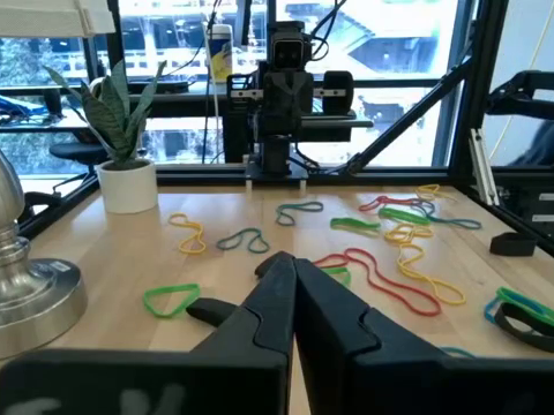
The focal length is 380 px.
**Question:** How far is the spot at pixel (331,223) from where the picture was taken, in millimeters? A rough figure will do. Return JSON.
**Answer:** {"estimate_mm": 586}

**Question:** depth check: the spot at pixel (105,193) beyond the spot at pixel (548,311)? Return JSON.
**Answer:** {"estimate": true}

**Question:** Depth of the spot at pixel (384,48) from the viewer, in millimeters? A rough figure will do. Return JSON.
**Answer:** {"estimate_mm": 2728}

